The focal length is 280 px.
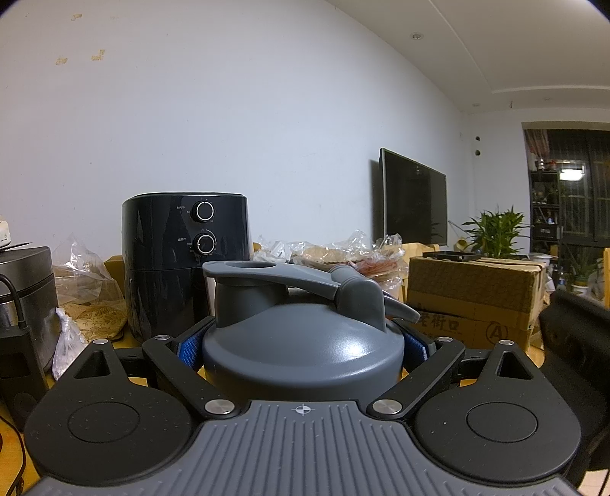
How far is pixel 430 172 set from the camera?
182.4 centimetres

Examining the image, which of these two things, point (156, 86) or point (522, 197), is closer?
point (156, 86)

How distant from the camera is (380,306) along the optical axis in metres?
0.107

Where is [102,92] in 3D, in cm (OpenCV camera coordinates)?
(-65.2, -53.4, 62.8)

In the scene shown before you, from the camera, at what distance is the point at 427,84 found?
2030 mm

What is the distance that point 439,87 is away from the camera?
2165mm

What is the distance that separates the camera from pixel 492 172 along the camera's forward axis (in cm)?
258.8

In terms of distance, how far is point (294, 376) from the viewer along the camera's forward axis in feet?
0.280

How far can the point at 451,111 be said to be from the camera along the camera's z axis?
2.419 meters

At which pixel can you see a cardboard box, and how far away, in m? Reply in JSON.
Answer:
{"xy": [473, 298], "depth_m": 0.387}

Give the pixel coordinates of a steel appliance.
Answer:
(27, 290)

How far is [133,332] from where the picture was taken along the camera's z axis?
0.472 m

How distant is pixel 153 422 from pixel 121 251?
0.879 meters

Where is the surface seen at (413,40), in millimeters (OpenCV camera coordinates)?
(815, -1609, 1536)

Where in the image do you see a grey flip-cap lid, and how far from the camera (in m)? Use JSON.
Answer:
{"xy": [301, 343], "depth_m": 0.095}

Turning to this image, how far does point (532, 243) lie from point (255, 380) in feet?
11.631

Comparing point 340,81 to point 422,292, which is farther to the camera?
point 340,81

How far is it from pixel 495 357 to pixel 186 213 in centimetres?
47.3

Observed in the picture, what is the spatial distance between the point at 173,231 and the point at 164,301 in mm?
122
